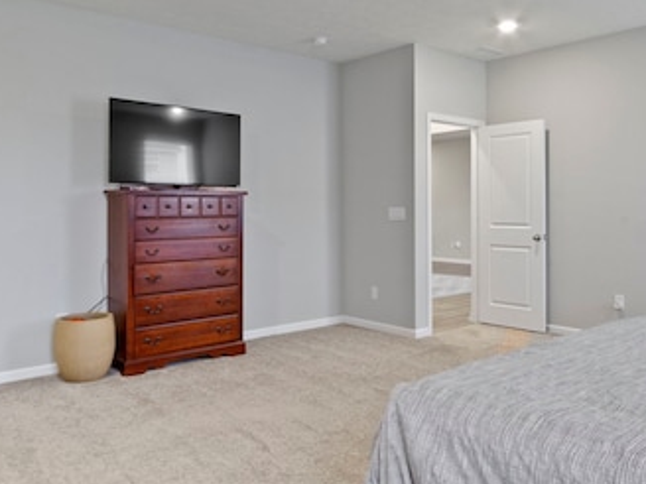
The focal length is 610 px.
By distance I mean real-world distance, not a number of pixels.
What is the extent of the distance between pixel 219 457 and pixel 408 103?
347 cm

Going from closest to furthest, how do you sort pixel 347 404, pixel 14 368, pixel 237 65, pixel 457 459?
pixel 457 459 → pixel 347 404 → pixel 14 368 → pixel 237 65

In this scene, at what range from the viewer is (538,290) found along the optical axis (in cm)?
540

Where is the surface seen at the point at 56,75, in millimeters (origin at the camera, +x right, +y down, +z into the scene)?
(-1880, -1205, 4626)

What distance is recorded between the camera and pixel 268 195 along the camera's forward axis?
5756 mm

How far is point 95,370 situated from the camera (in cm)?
444

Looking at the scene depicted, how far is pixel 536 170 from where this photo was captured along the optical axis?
5.32 metres

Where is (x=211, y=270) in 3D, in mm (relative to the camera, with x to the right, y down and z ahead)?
(-831, 207, 4924)

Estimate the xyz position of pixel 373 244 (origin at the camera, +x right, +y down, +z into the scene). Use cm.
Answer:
(50, 2, 585)

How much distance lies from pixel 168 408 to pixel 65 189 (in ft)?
6.16

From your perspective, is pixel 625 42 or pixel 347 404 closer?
pixel 347 404

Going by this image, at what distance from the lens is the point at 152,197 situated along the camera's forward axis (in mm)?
4583

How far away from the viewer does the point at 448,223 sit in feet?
37.1

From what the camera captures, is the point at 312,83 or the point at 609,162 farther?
the point at 312,83

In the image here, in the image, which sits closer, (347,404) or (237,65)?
(347,404)

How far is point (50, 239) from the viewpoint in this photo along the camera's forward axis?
184 inches

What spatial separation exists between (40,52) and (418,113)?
9.61ft

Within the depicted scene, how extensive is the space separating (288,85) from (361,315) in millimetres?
2329

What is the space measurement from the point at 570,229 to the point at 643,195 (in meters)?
0.72

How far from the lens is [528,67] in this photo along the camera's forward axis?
215 inches

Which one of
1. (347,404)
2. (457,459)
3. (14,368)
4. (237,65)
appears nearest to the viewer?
(457,459)

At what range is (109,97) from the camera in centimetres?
484

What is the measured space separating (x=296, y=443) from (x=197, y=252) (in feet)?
6.81
